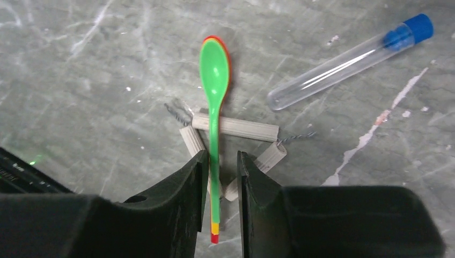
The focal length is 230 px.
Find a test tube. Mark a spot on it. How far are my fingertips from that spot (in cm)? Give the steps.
Where the fingertips would meet: at (222, 157), depth ≈ 14.9 cm
Test tube: at (412, 31), depth ≈ 10.8 cm
Ahead = object depth − fingertip depth = 10.8 − 14.9 = -4.1 cm
Right of the fingertips ≈ 9.1 cm
Down from the fingertips ≈ -6.4 cm
Distance = √(ahead² + right² + down²) = √((-4.1)² + 9.1² + (-6.4)²) = 11.9 cm
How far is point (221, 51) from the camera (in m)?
0.127
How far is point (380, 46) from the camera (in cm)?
12.1
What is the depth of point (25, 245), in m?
0.030
